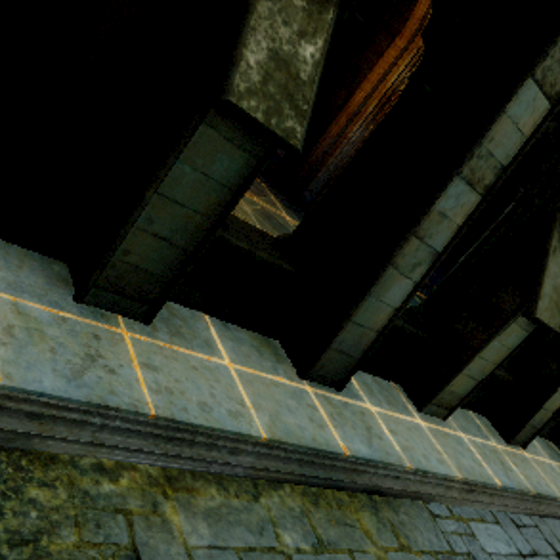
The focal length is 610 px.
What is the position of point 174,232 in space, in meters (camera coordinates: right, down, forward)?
(-0.82, -0.35, 5.00)

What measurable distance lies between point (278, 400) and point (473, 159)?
303 centimetres

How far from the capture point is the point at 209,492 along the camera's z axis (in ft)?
14.9

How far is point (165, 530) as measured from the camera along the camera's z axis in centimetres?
399

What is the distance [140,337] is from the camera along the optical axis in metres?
5.19

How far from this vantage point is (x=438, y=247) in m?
6.51

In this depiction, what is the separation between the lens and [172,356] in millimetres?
5270

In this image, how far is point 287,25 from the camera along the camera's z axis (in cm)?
461

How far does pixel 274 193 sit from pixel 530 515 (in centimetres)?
641

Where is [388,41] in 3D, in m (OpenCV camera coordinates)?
(1.83, -3.85, 10.58)

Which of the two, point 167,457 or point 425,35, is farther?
point 425,35

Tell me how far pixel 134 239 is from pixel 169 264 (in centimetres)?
38

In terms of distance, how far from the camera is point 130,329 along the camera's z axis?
520 centimetres

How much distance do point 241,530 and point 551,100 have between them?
16.4 ft

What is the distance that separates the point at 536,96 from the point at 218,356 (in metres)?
3.94

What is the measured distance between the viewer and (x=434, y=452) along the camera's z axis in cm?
738

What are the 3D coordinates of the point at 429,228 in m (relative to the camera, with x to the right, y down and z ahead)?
(1.54, -0.50, 6.30)

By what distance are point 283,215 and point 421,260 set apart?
3.39 metres

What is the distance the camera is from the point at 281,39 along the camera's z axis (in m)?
4.58
